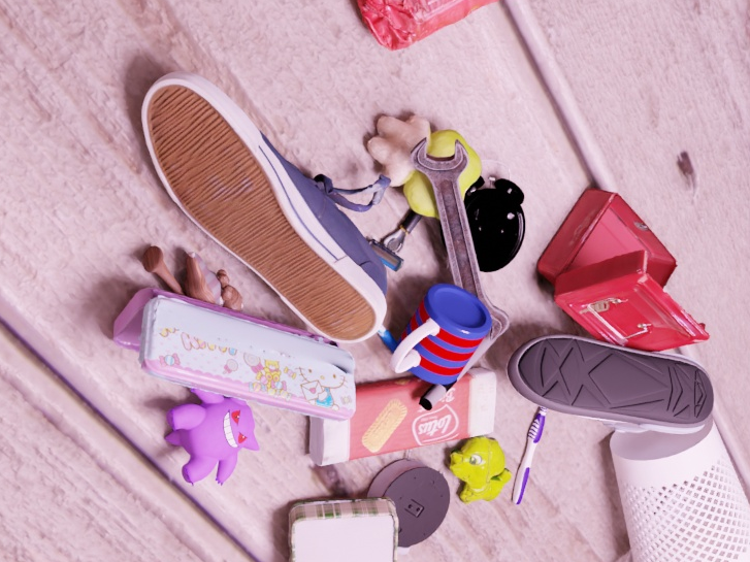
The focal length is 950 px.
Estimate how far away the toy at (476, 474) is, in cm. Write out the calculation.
Edge pixels: (468, 438), (491, 500)
Actual size ≈ 7.8 cm
Size in the image = √((491 − 468)² + (500 − 438)²) = 66 px
Distance from the camera = focal length × actual size ÷ size in the image = 950 × 7.8 ÷ 66 = 112.3 cm
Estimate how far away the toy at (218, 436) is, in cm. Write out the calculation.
Edge pixels: (193, 389), (193, 484)
Actual size ≈ 9.0 cm
Size in the image = 484 − 389 = 95 px
Distance from the camera = focal length × actual size ÷ size in the image = 950 × 9.0 ÷ 95 = 90.0 cm
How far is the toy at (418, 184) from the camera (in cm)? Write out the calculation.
Edge pixels: (395, 117), (461, 199)
Actual size ≈ 10.5 cm
Size in the image = √((461 − 395)² + (199 − 117)²) = 105 px
Distance from the camera = focal length × actual size ÷ size in the image = 950 × 10.5 ÷ 105 = 95.0 cm
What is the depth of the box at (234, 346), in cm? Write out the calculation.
Edge pixels: (113, 324), (356, 393)
Actual size ≈ 22.8 cm
Size in the image = √((356 − 113)² + (393 − 324)²) = 253 px
Distance from the camera = focal length × actual size ÷ size in the image = 950 × 22.8 ÷ 253 = 85.6 cm
